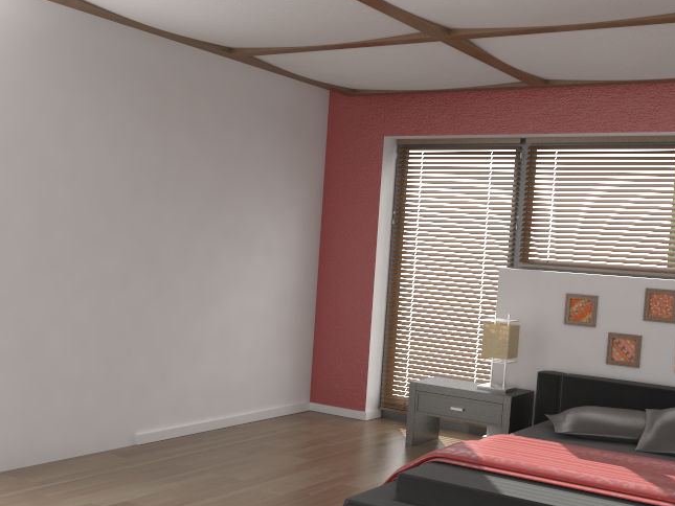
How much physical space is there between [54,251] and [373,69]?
212 centimetres

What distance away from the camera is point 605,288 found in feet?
19.3

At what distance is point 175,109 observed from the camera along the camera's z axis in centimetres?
567

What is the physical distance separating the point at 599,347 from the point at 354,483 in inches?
75.0

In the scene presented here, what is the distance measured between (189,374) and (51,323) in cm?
122

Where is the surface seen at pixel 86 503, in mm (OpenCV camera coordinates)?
(-1176, 1174, 4249)

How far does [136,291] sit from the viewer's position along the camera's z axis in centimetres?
547

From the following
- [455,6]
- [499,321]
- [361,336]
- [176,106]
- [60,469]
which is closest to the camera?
[455,6]

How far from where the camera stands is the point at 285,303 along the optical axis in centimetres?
678

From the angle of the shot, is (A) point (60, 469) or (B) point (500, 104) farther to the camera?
(B) point (500, 104)

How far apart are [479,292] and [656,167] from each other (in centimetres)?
143

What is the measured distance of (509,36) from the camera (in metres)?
4.72

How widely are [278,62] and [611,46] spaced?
1984 mm

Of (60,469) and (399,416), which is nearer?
(60,469)

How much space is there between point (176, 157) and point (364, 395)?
2.35 m

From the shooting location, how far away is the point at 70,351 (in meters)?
5.05

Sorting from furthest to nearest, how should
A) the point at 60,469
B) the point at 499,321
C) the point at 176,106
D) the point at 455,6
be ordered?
the point at 499,321, the point at 176,106, the point at 60,469, the point at 455,6

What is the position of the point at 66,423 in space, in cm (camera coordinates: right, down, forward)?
(-150, 95, 505)

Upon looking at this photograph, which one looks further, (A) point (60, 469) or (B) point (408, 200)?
(B) point (408, 200)

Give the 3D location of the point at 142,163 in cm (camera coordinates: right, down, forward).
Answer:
(-115, -53, 546)

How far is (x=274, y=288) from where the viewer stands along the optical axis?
6.66 metres

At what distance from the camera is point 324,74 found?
5856 mm

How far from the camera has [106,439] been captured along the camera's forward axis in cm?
531
